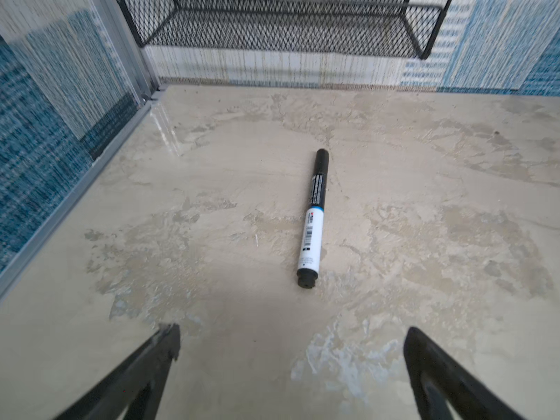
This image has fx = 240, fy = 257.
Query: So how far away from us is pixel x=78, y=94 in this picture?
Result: 0.322 m from the camera.
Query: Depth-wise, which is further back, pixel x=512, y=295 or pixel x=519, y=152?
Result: pixel x=519, y=152
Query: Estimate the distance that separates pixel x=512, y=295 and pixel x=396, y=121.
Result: Best guess: 0.220 m.
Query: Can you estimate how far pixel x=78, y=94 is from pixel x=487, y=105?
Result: Best guess: 0.567 m.
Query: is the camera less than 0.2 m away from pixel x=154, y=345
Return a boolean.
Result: true
